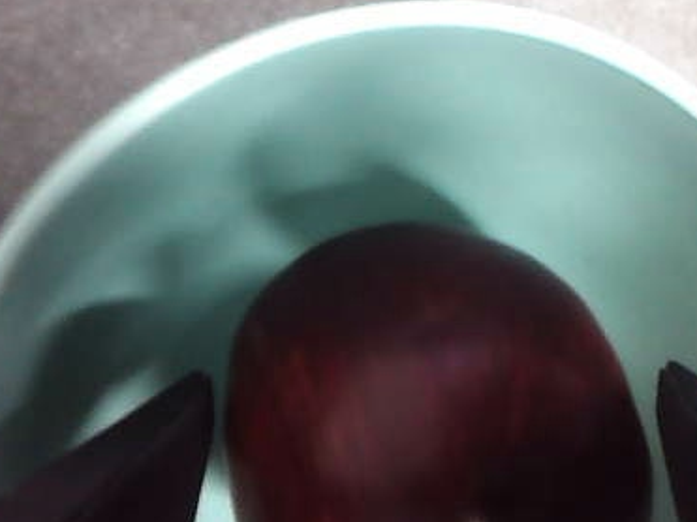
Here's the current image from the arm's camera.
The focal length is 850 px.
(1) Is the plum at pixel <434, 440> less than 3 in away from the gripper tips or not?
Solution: yes
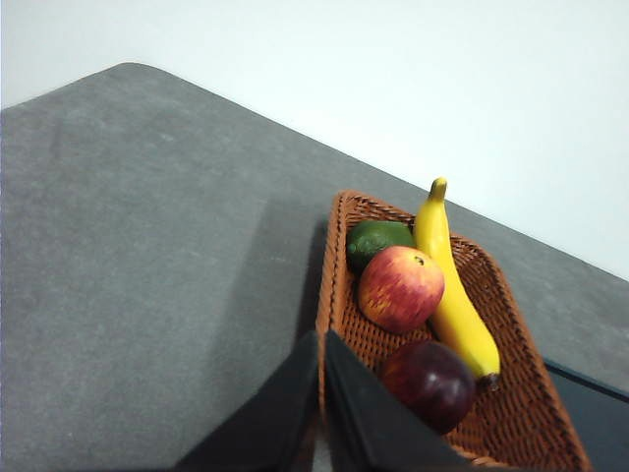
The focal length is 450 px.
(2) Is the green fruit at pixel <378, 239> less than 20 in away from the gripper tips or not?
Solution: yes
